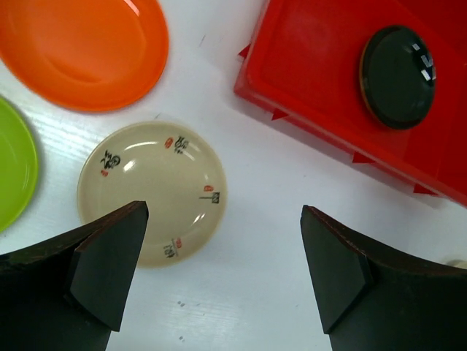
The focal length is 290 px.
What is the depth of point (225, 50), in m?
0.332
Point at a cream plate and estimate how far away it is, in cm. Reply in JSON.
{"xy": [159, 164], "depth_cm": 30.6}
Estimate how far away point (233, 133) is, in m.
0.342
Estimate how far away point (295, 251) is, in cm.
38.4
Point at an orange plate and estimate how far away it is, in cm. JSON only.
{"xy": [91, 55], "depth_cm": 27.2}
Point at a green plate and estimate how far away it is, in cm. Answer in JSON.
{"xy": [18, 153], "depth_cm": 25.0}
